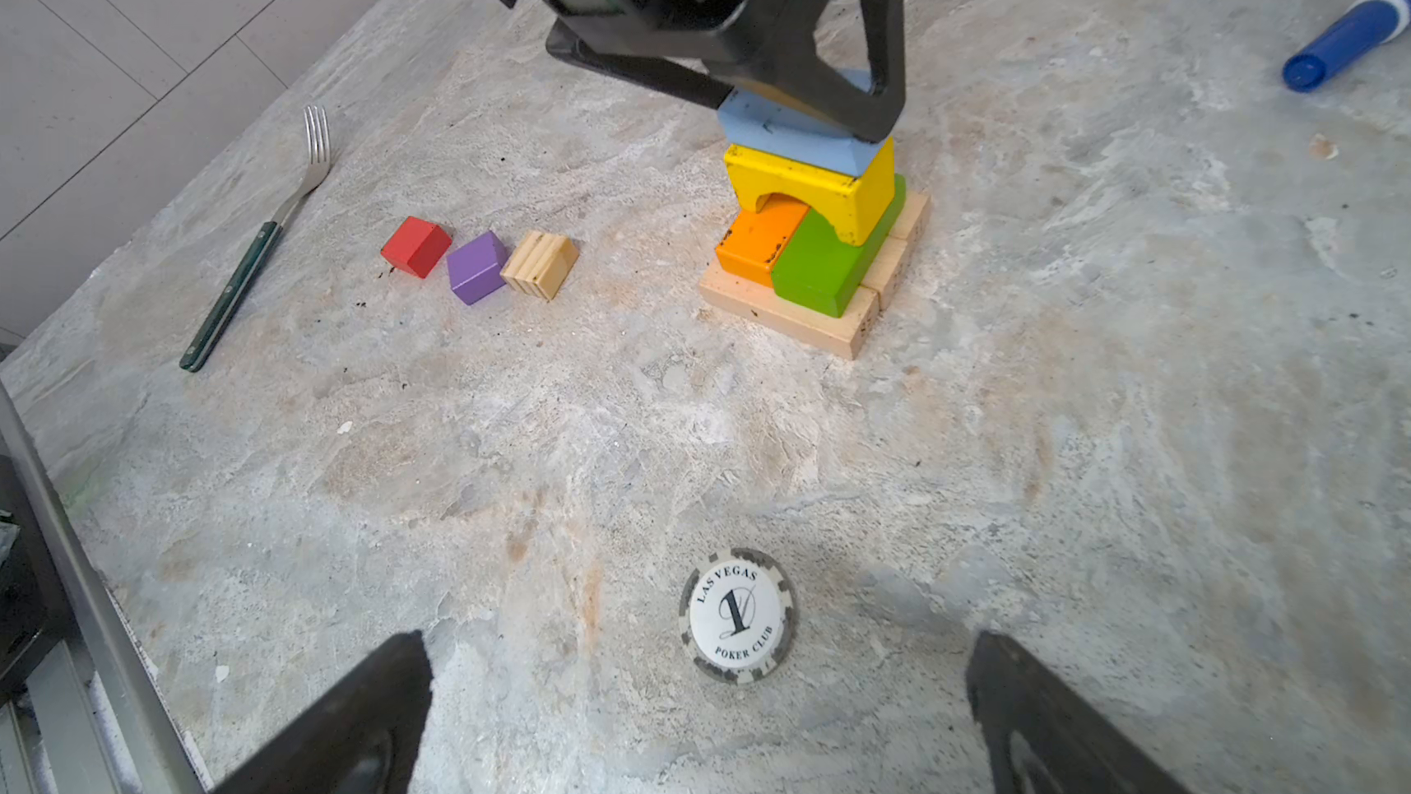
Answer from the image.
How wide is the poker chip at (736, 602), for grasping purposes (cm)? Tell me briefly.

About 4.0 cm.

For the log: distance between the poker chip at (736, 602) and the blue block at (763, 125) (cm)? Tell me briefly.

Just about 15.7 cm.

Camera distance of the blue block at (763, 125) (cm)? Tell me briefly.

About 19.9 cm.

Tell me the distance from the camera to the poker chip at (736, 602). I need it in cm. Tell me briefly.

It's 19.1 cm away.

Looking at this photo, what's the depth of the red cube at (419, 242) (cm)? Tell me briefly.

It's about 33.6 cm away.

